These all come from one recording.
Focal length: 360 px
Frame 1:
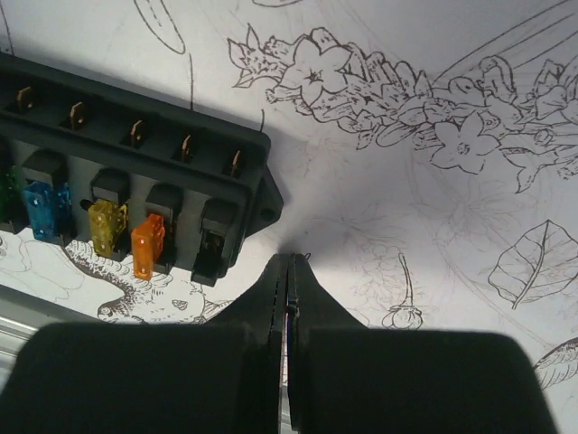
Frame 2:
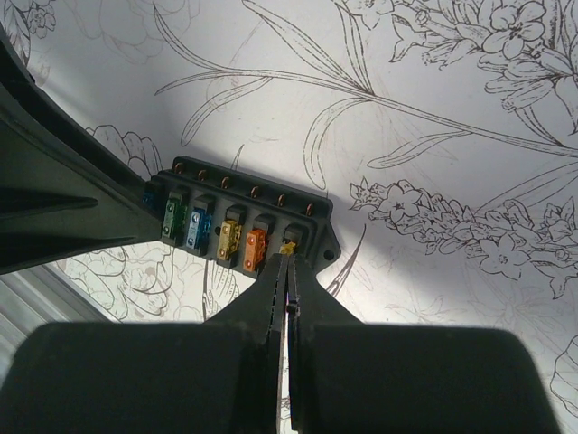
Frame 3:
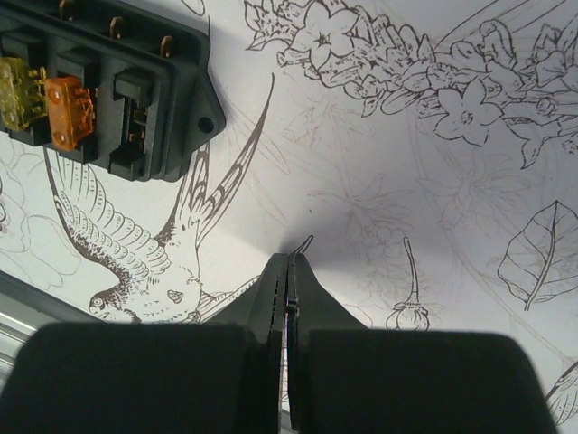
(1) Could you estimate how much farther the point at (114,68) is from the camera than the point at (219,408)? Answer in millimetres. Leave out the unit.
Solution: 63
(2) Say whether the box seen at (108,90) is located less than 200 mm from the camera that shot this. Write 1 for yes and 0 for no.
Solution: 1
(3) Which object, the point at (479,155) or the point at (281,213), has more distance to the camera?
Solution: point at (281,213)
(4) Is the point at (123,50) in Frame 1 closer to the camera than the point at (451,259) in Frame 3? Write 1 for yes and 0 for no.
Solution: 1
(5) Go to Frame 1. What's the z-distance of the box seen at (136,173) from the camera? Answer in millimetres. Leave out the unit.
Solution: 98
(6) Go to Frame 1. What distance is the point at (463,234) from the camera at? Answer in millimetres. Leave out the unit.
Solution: 133
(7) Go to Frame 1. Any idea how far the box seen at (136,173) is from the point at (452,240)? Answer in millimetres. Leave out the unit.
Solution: 113
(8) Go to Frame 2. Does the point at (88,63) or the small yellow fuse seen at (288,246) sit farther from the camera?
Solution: point at (88,63)
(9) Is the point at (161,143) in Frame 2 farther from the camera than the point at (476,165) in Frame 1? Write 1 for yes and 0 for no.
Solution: 1
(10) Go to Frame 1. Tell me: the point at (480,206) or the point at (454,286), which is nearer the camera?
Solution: point at (480,206)
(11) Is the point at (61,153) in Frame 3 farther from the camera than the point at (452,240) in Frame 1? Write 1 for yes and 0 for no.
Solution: 0
